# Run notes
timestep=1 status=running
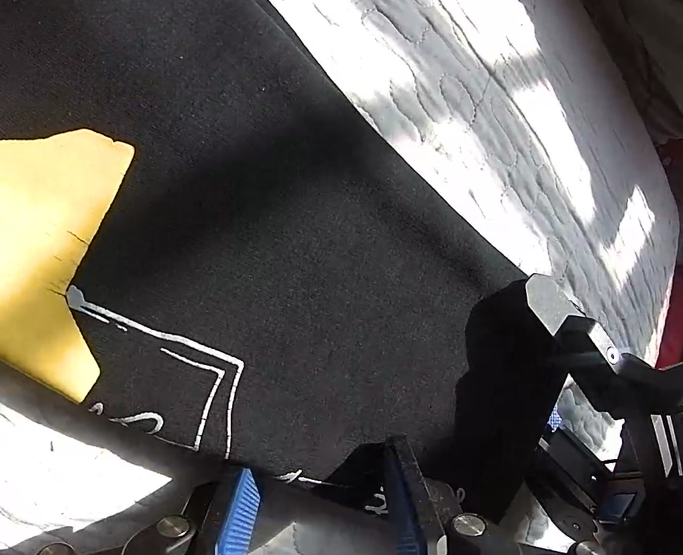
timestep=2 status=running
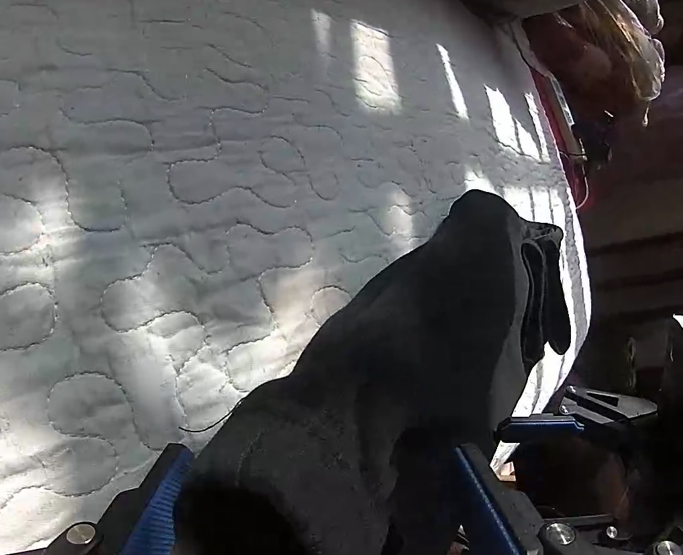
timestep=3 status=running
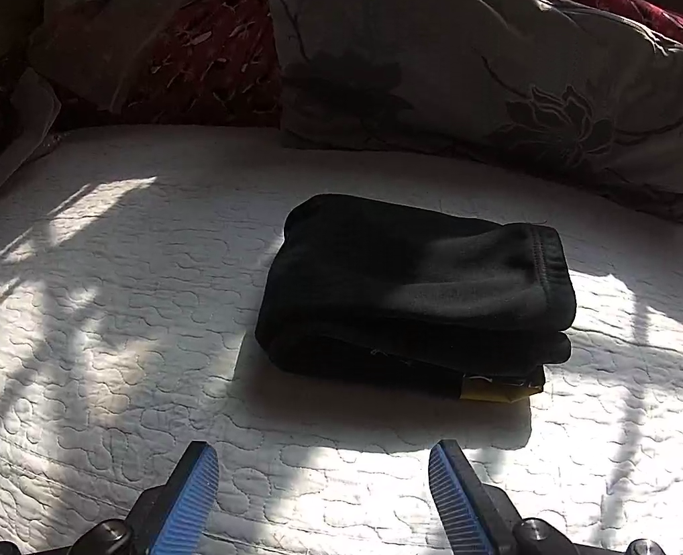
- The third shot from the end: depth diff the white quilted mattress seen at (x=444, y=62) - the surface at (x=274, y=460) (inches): 1.9
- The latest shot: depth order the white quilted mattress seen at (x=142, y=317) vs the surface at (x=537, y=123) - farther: surface at (x=537, y=123)
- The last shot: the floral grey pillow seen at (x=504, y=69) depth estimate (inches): 16.7
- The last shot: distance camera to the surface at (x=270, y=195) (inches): 15.6
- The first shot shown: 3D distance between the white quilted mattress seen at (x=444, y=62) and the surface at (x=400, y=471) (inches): 6.1
